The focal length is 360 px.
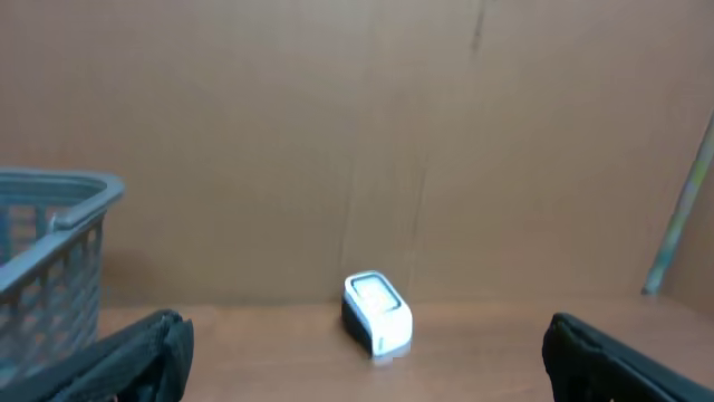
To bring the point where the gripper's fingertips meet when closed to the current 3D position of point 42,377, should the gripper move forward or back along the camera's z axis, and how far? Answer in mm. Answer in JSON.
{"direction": "back", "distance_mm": 35}

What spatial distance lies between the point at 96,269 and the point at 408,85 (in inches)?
21.02

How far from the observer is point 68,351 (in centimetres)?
34.5

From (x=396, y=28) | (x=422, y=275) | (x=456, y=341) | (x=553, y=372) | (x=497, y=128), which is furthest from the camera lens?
(x=422, y=275)

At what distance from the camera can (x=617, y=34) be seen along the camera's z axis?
0.702 m

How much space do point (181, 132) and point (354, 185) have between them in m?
0.308

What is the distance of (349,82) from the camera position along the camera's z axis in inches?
24.51

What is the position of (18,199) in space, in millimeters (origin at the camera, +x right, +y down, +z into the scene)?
(-385, -3, 407)

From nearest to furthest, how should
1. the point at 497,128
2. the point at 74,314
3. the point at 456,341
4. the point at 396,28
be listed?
the point at 74,314 → the point at 396,28 → the point at 456,341 → the point at 497,128

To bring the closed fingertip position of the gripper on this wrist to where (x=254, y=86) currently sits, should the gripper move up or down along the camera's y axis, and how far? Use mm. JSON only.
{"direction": "up", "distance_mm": 223}

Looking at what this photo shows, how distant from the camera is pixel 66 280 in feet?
1.069

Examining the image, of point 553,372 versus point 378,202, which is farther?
point 378,202

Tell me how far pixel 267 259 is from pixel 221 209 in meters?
0.127

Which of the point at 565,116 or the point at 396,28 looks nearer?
the point at 396,28

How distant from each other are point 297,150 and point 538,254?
587 millimetres

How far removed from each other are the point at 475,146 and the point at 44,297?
0.667 m

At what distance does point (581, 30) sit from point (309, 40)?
0.518m

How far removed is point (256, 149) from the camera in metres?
0.625

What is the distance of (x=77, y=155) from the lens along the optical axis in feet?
1.871

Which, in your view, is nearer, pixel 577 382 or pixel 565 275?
pixel 577 382

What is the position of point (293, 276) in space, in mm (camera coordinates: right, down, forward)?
(-126, 145, 709)

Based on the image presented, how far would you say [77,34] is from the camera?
523 mm

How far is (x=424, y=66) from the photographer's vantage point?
2.103ft

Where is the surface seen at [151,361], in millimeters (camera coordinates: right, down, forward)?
(-45, 35, 78)

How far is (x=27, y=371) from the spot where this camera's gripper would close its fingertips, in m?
0.330

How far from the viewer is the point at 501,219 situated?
0.772 meters

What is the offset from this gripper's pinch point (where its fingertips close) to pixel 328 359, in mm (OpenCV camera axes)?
(-47, 218, 484)
